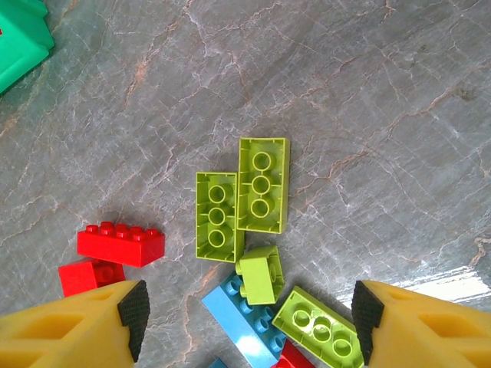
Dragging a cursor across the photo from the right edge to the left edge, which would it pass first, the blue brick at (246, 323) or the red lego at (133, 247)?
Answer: The blue brick.
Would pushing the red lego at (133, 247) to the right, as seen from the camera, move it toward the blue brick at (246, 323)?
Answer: Yes.
